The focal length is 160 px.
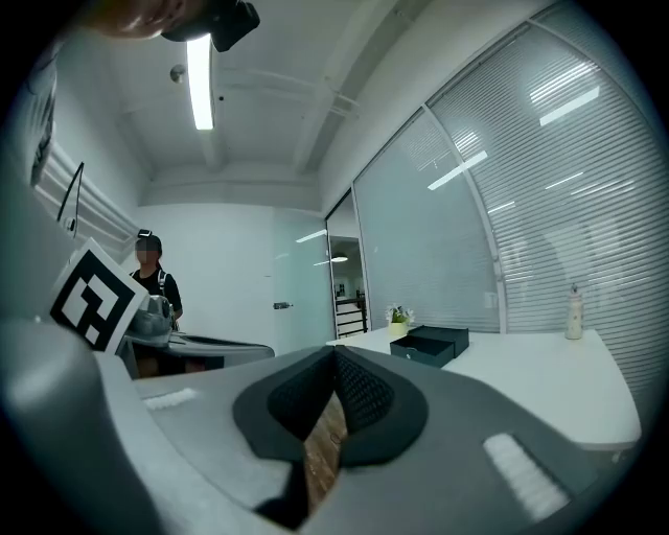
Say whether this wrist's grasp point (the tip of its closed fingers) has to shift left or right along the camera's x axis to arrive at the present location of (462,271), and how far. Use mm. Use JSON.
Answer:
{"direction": "right", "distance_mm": 747}

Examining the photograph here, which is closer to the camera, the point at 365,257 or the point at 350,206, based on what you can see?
the point at 365,257

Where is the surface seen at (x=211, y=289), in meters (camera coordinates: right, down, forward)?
(-1.623, 0.304, 1.759)

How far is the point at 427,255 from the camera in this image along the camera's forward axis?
100.4 cm

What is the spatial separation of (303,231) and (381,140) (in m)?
1.66

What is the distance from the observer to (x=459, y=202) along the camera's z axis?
2.510ft

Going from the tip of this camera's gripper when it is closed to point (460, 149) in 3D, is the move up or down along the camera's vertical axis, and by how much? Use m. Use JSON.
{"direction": "up", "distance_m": 0.783}

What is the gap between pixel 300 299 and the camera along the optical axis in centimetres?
220.4

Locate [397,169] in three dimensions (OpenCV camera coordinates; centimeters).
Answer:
(54.3, -84.5, 119.7)

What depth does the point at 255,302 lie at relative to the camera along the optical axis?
1950 mm

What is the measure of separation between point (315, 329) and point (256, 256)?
1.34 meters

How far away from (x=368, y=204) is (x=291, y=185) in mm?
1963

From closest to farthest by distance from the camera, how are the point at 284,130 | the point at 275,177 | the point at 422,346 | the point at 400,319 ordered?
the point at 422,346 → the point at 400,319 → the point at 284,130 → the point at 275,177

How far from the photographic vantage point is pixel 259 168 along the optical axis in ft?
8.45

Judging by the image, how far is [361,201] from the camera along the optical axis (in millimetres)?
1721

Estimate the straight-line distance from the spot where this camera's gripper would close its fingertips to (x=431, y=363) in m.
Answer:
0.56

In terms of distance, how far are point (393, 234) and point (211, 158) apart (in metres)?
2.96

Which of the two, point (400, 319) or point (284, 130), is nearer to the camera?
point (400, 319)

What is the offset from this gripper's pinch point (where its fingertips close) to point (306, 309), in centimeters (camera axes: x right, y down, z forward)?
(-40.4, 56.8, 211.1)

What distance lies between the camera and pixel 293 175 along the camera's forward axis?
2.84 metres

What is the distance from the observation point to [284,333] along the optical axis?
1996mm

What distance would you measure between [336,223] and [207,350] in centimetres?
294.7

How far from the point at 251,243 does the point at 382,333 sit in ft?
6.58

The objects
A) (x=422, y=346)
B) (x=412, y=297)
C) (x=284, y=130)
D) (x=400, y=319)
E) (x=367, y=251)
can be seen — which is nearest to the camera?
(x=422, y=346)

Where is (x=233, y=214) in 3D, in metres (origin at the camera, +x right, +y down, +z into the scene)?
(-1.524, -0.784, 2.073)

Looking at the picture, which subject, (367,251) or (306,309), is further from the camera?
(306,309)

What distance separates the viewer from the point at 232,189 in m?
2.34
